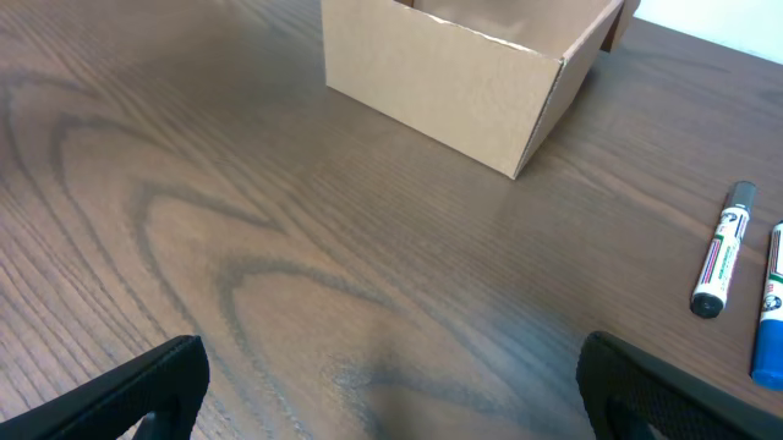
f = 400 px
Input: What left/right and up/down correction puts the box near (469, 67) dead ahead of the jaws?
Output: Right: 5.3 cm; up: 5.3 cm.
Input: Along the approach direction, how far is the box near (469, 67) past the fingertips?
Output: 21.2 cm.
